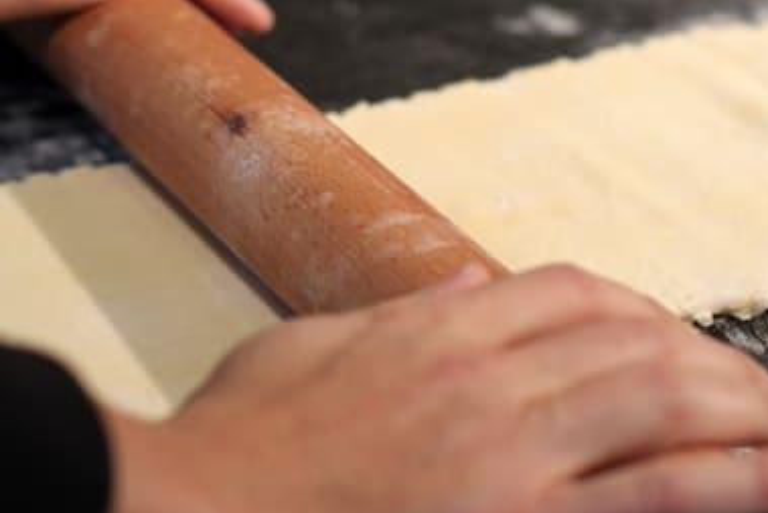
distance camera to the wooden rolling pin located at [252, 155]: 32.2 in
